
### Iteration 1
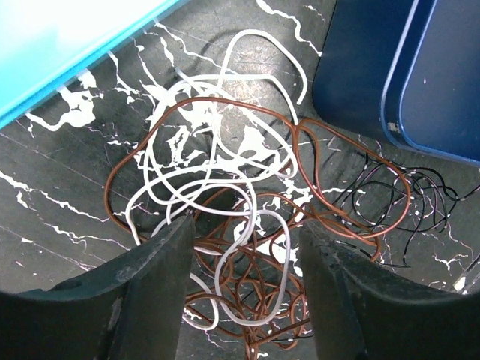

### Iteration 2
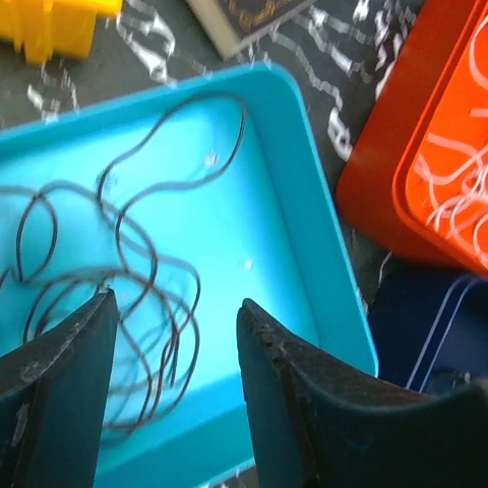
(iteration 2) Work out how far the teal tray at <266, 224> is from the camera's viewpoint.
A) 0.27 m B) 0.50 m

A

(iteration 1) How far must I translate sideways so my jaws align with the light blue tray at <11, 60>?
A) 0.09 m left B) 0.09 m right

A

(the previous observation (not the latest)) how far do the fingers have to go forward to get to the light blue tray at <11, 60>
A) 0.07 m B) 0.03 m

B

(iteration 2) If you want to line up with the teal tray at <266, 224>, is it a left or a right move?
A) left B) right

B

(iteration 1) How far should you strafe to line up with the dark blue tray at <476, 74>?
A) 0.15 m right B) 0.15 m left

A

